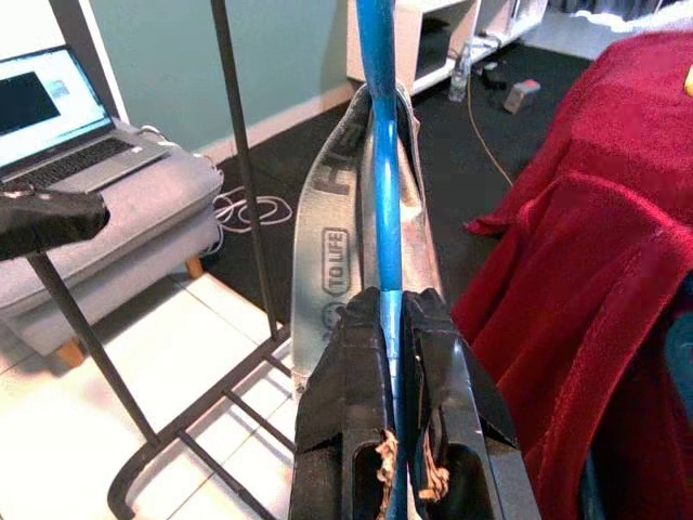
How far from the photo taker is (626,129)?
38.77 inches

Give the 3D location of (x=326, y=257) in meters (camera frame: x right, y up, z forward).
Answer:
(-0.007, -0.001, 0.151)

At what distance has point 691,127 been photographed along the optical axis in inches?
37.20

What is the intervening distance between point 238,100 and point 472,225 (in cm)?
90.7

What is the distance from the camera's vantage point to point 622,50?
1282 mm

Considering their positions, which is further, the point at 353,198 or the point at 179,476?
the point at 179,476

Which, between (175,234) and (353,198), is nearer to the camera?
(353,198)

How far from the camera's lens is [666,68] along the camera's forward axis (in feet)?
3.464

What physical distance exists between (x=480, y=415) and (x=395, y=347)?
2.8cm

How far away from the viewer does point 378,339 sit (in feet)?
0.257

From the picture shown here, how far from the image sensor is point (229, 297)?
1167 mm

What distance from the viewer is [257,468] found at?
33.44 inches

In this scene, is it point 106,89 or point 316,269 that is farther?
point 106,89

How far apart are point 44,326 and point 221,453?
1.403 ft

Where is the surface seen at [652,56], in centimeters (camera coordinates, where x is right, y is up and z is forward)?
(78.4, 50.4, 111.9)

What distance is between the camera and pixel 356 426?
0.208 ft

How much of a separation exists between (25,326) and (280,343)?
0.480 metres

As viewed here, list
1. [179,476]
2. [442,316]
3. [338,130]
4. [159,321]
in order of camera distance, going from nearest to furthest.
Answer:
[442,316] → [338,130] → [179,476] → [159,321]

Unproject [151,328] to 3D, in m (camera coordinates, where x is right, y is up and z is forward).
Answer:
(-0.490, -0.188, 1.104)

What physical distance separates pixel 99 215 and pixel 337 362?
0.548 feet

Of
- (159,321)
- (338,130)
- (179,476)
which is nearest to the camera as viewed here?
(338,130)

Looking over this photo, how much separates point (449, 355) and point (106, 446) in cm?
100.6

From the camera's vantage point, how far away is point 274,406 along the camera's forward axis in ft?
3.097
